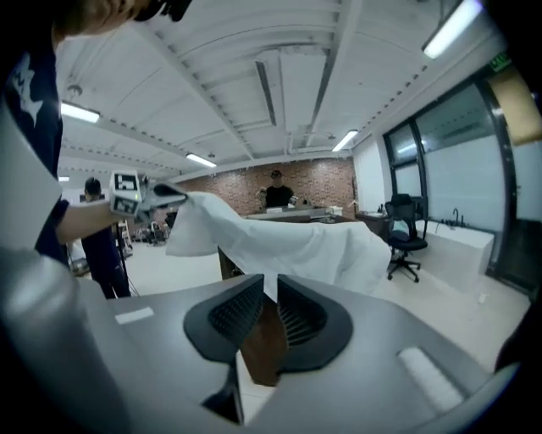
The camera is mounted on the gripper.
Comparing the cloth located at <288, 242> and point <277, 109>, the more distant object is point <277, 109>.
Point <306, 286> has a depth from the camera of 8 cm.
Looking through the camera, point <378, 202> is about 279 cm away.
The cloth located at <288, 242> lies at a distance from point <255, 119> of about 283 cm.
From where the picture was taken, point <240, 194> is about 431 cm away.
